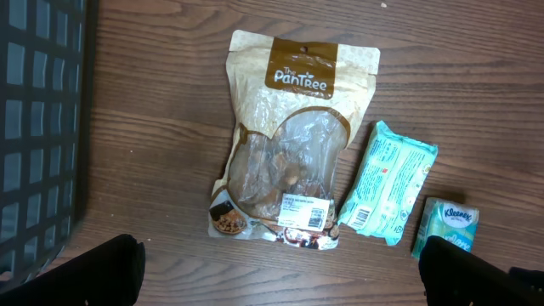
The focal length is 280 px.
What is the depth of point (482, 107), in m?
0.318
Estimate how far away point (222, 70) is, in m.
0.304
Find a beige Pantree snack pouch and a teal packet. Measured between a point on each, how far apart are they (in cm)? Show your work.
Beige Pantree snack pouch: at (303, 83), depth ≈ 28.0 cm
Teal packet: at (399, 157), depth ≈ 29.2 cm
Gap across the image ≈ 12.9 cm
Depth gap = 29.2 - 28.0 = 1.2 cm
Straight-line distance = sqrt(gap across the image^2 + depth gap^2) = sqrt(12.9^2 + 1.2^2) = 13.0 cm
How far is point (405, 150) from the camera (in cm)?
29.0
